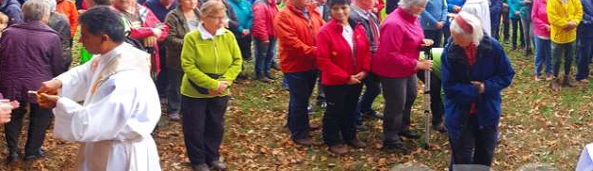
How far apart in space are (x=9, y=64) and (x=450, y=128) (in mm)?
3882

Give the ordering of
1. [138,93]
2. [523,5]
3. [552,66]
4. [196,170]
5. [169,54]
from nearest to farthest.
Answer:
[138,93], [196,170], [169,54], [552,66], [523,5]

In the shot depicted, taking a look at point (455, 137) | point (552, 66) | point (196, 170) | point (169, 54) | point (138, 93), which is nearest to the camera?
point (138, 93)

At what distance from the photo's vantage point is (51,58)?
7348mm

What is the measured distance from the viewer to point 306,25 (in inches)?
331

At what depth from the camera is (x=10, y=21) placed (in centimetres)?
892

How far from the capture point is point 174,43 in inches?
353

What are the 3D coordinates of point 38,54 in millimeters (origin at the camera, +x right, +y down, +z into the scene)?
(-2232, -275, 7225)

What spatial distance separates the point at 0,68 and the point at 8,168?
3.23 feet

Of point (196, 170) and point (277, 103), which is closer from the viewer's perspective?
point (196, 170)

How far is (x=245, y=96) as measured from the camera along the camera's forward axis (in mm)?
10732

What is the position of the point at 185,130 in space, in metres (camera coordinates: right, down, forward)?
(-1.03, 0.42, 7.60)

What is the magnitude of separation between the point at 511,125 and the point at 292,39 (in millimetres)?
3242

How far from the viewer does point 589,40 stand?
11.4 m

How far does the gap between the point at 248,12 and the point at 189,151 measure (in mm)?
4128

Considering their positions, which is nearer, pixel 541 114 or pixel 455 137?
pixel 455 137

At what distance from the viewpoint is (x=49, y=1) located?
7532 millimetres

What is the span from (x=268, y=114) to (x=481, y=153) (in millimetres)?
3774

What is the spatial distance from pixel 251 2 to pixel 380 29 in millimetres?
4381

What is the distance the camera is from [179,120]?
9449 millimetres

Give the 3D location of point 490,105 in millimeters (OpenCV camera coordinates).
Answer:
(1656, 175, 6395)

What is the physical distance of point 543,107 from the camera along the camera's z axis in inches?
407

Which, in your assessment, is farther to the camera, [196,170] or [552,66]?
[552,66]
